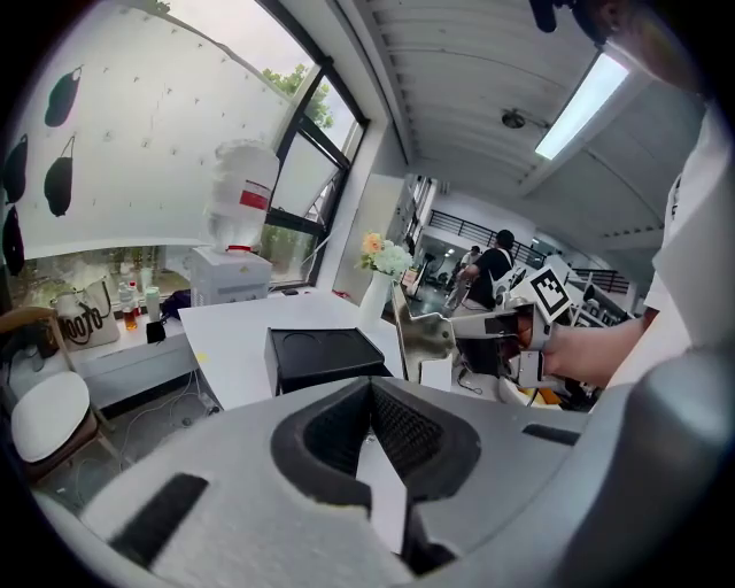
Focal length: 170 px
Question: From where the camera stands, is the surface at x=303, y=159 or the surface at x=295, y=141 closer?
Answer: the surface at x=295, y=141

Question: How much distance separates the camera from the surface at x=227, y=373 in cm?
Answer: about 27.2 cm

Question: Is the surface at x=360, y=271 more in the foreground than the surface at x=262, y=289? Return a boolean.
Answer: false

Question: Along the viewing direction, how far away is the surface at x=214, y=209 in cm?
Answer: about 51.8 cm

